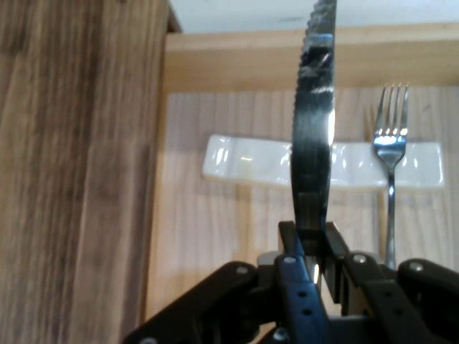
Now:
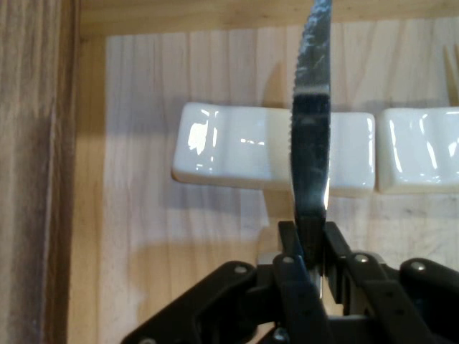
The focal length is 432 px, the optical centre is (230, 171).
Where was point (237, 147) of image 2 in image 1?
[240, 161]
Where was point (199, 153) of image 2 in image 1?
[217, 164]
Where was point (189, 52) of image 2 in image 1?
[215, 104]
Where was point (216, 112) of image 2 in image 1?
[229, 140]
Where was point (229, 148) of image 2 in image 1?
[235, 162]
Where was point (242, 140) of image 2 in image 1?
[243, 157]
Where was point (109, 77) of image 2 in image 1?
[167, 117]
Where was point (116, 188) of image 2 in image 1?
[169, 183]
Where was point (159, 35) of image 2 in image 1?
[198, 94]
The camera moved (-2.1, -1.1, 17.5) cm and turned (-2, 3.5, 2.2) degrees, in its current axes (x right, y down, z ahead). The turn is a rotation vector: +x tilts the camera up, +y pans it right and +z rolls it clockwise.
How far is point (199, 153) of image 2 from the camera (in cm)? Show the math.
In image 1: (217, 164)
Lens distortion: small
With the camera's turn undone = (217, 164) rotated by (2, -3.5, -2.2) degrees = (190, 150)
Parallax in x = 190 − 199 = -9 px, too small to triangulate
Depth ≈ 23.2 cm
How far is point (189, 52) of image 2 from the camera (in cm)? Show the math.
In image 1: (215, 104)
Lens distortion: small
With the camera's turn undone = (215, 104) rotated by (2, -3.5, -2.2) degrees = (185, 89)
Parallax in y = 89 − 52 = 37 px
Pixels from centre = 89 − 171 = -82 px
Depth = (focal length × move down − pixels from centre × move ahead) ÷ parallax = (432 × (-1.1) − (-82) × 17.5) ÷ 37 = (-475.2 − (-1435)) ÷ 37 = 959.8 ÷ 37 = 25.9 cm
